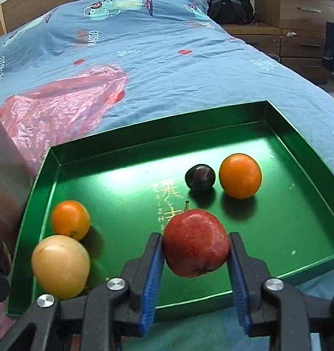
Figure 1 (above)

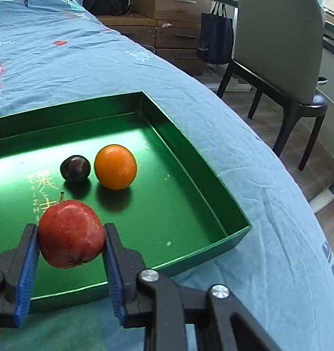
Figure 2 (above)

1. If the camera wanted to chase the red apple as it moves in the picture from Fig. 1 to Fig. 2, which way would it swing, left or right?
left
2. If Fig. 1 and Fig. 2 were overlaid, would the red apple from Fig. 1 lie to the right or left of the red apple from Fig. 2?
right
